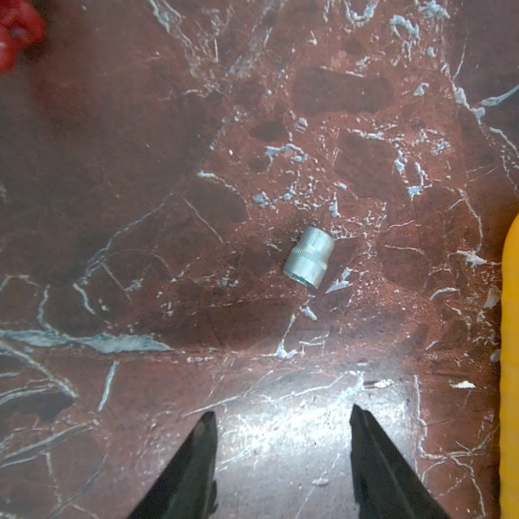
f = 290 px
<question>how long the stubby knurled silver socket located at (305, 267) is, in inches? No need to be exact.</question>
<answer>1 inch</answer>
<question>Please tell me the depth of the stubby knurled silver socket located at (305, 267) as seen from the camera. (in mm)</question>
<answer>129 millimetres</answer>
